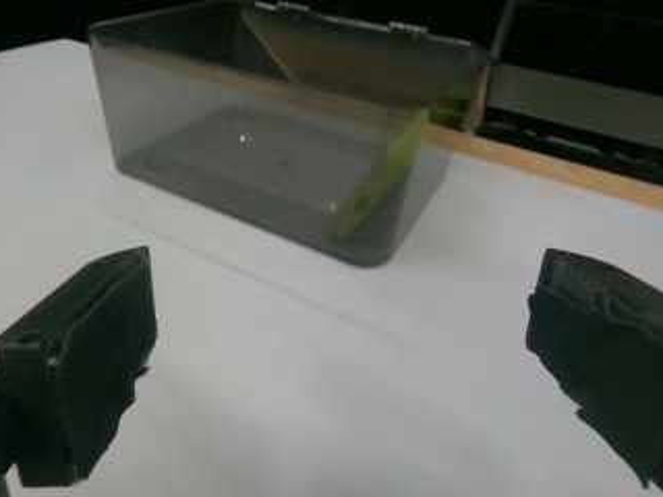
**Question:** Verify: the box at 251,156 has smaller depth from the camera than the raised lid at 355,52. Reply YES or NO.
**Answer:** YES

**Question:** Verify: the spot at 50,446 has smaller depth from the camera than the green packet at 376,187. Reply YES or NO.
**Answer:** YES

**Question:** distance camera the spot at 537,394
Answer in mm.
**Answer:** 215 millimeters

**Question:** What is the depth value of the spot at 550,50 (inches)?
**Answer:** 59.6 inches

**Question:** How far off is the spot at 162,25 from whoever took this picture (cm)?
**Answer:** 32.9 centimeters

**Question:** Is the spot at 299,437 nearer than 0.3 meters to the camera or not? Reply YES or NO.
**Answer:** YES

